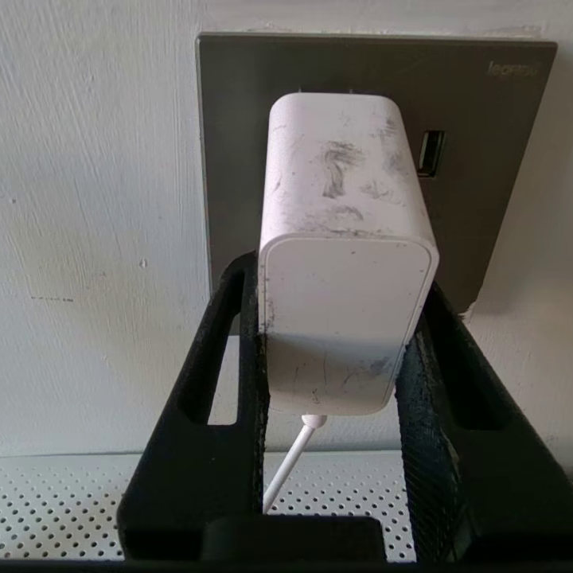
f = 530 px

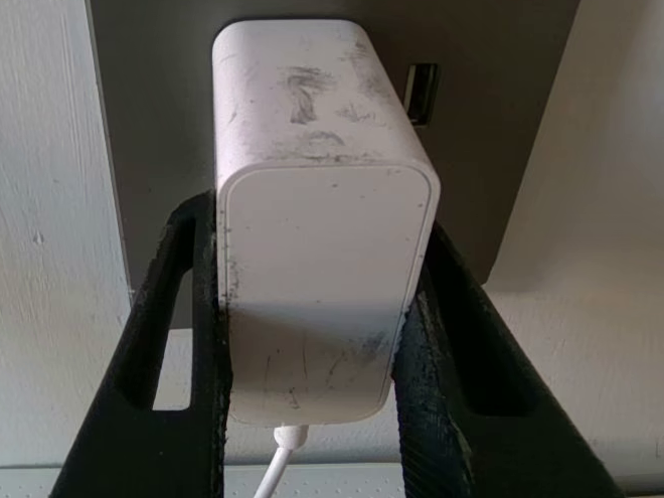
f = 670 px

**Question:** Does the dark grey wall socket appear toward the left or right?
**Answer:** Right

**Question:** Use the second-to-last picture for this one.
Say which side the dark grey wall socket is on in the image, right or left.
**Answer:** Right

